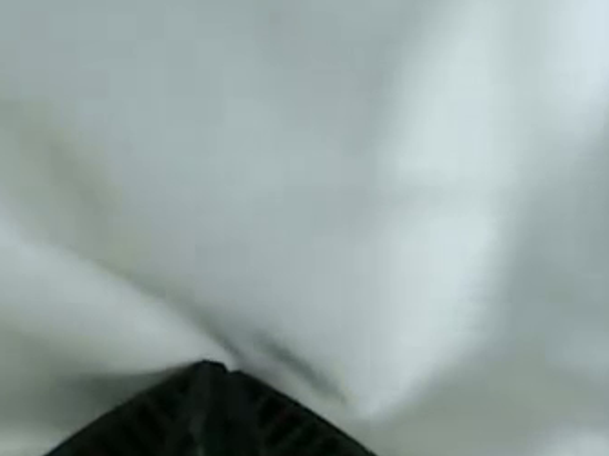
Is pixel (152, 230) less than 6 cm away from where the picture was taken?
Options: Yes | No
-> No
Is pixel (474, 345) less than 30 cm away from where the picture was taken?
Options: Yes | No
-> Yes
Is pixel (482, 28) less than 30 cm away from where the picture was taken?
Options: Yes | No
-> Yes
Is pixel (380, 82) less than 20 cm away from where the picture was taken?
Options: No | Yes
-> Yes
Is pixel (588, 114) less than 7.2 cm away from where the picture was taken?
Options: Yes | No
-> No
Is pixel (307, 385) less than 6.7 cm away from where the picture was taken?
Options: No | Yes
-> No
